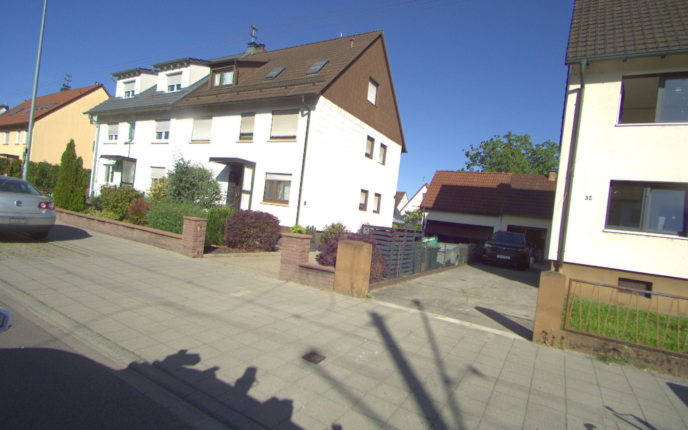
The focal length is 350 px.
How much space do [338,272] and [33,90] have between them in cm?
1557

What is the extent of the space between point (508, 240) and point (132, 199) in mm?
17295

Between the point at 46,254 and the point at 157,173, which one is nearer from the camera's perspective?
the point at 46,254

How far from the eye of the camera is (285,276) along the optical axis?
7.25 metres

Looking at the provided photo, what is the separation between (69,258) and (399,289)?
22.5 ft

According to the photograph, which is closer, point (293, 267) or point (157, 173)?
point (293, 267)

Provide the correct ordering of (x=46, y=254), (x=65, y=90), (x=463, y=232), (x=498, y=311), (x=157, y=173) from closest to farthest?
(x=498, y=311), (x=46, y=254), (x=157, y=173), (x=463, y=232), (x=65, y=90)

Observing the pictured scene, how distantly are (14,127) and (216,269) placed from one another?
38.5m

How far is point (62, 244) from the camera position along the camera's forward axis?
28.2 feet

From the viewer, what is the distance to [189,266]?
305 inches

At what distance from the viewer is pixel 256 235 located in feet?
35.2

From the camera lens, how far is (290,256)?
7220 millimetres

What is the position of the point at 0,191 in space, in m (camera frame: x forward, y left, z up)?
(7.70, 7.50, 0.69)

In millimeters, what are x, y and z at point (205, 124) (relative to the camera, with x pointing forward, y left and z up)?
(18213, 7197, 4960)

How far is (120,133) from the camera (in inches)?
886

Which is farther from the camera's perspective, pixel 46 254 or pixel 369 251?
pixel 46 254

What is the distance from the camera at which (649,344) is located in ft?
16.5

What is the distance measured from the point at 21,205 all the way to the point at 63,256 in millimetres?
1670

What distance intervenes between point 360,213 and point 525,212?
11.0 m

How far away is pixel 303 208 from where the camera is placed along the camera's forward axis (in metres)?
14.7

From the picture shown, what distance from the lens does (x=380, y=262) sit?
7.66 meters

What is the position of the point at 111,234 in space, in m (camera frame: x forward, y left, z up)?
(10.94, 7.25, -0.28)

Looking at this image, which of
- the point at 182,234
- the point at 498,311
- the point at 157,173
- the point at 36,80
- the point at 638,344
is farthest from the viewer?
the point at 157,173
